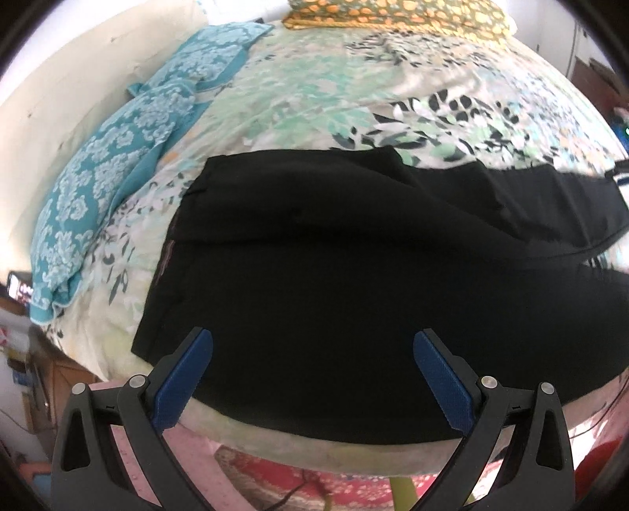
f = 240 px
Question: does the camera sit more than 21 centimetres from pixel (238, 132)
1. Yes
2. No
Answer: 1.

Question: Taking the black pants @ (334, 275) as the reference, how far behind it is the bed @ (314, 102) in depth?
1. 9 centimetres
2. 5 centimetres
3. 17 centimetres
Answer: 3.

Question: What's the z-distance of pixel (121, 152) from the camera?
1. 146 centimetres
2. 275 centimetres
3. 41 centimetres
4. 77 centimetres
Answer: 3.

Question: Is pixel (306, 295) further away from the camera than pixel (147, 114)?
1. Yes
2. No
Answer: 2.

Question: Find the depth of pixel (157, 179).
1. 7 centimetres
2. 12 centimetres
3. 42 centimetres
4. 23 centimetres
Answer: 3.

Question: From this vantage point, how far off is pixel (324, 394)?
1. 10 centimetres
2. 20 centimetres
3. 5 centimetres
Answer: 2.

